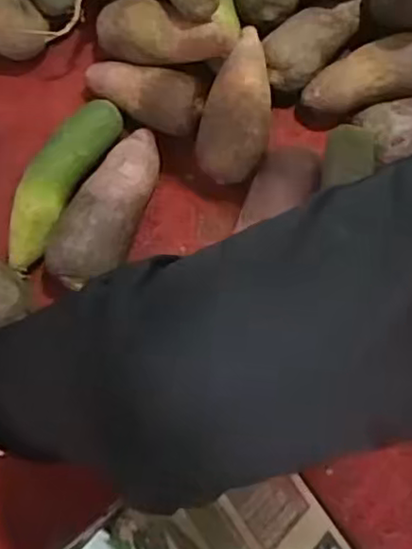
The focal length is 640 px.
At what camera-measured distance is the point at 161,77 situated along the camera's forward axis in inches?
26.06

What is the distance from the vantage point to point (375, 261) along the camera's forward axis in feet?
0.989

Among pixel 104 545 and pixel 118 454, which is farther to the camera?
pixel 104 545

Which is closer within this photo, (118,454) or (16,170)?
(118,454)

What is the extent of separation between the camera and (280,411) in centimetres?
28.8

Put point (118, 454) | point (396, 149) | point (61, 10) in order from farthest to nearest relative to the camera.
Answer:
point (61, 10) > point (396, 149) > point (118, 454)

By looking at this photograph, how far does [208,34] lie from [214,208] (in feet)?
0.632

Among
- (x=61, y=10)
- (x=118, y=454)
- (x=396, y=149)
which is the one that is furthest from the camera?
(x=61, y=10)

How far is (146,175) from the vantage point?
0.668 metres

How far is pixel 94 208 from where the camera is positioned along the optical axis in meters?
0.633

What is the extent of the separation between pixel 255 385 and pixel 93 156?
44.8cm

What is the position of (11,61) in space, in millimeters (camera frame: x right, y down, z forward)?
(-224, -247, 721)

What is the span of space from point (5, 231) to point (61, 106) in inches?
6.14

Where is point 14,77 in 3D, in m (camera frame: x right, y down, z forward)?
(-0.223, -0.231, 0.730)

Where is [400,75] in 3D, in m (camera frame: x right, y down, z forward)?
(0.201, -0.207, 0.637)

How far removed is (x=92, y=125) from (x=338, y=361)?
0.464 m

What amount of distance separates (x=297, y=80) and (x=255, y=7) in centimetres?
9.2

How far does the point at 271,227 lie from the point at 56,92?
1.613 ft

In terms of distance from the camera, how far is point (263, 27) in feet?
2.215

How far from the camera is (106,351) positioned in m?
0.278

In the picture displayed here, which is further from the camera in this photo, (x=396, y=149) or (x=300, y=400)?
(x=396, y=149)

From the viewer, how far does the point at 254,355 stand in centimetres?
28.5

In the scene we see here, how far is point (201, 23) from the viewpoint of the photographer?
627mm
